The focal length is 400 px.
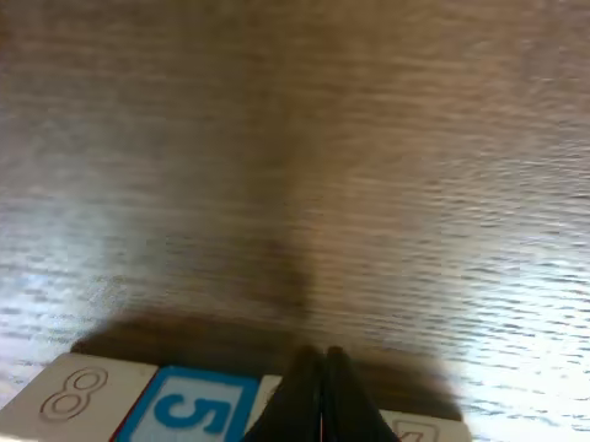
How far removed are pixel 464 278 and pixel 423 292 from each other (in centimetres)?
1.1

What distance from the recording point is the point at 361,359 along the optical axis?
0.112 metres

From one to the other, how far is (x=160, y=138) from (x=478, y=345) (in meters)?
0.099

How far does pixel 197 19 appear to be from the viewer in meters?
0.087

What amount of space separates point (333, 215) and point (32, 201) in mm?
81

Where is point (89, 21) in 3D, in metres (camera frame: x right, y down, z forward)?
(-0.046, -0.045, 0.091)

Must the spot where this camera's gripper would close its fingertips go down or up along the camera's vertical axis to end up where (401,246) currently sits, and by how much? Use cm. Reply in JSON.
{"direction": "up", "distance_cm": 2.8}

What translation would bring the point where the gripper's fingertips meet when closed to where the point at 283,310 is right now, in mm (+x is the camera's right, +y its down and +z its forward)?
(-9, -10, 16)

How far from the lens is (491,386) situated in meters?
0.109

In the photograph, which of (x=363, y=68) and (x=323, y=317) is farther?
(x=323, y=317)

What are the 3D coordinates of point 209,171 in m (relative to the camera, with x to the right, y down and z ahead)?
(-0.021, -0.012, 0.099)

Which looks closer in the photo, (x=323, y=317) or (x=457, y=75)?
(x=457, y=75)

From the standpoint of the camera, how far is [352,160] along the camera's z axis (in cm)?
9.3

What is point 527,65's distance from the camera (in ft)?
0.262

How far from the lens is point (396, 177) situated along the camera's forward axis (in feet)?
0.304

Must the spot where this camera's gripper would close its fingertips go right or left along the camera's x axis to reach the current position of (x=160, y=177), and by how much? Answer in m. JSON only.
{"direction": "left", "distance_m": 0.039}

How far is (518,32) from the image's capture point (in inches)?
3.07

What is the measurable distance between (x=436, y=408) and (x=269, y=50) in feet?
0.352

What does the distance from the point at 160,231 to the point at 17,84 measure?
0.157ft

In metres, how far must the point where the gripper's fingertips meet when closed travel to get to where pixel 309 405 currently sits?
0.029

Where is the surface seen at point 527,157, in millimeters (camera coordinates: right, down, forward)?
(52, -14, 86)

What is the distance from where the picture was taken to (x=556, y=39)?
0.077m

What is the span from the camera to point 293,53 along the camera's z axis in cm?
8.6
